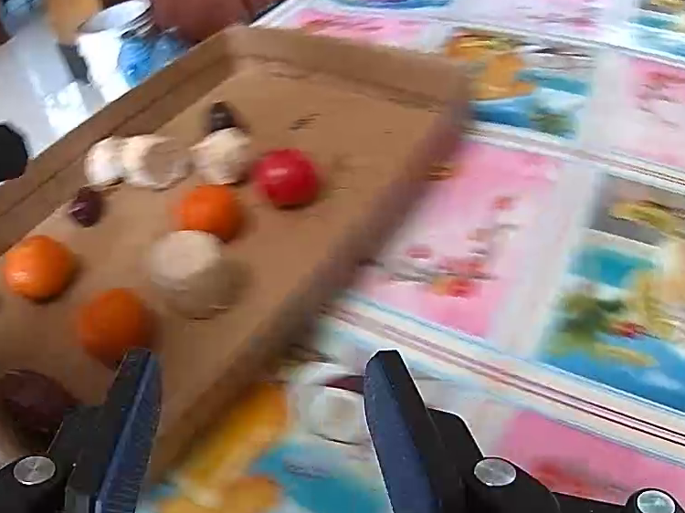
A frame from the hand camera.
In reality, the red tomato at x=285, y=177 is 3.2 cm wide.
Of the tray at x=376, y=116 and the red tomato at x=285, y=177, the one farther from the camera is the tray.
